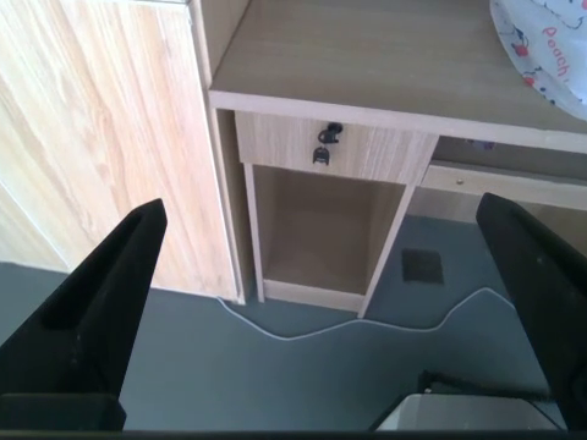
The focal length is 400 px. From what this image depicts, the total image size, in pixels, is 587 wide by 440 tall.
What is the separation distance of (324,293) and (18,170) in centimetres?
74.4

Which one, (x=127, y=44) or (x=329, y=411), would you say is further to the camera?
(x=329, y=411)

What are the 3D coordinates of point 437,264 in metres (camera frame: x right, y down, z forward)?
(0.442, 0.139, 1.245)

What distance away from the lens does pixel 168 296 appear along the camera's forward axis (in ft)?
3.778

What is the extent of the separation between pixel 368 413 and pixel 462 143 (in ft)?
2.271

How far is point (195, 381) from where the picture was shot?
3.305ft

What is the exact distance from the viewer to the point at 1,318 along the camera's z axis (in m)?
1.085

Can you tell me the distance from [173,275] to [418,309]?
0.693 m

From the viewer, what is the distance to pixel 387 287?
1.196 metres

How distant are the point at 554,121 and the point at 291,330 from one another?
0.788 m

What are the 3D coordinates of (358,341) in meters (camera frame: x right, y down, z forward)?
(0.177, 0.332, 1.090)

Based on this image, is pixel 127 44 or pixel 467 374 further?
pixel 467 374

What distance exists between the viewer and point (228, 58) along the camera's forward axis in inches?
23.93

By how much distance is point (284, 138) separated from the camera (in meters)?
0.619

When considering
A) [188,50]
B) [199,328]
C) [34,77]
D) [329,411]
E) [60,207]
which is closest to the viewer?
[188,50]

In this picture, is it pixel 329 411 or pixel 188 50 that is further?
pixel 329 411

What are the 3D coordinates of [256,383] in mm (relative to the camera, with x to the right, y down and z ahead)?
(-96, 418, 1012)

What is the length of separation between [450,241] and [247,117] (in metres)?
0.939

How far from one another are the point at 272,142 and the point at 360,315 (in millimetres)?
662

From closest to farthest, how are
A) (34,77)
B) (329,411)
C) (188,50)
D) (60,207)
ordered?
(188,50), (34,77), (60,207), (329,411)

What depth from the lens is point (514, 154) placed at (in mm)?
647

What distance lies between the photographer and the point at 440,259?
125.7cm

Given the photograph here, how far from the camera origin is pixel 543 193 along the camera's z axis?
2.133ft
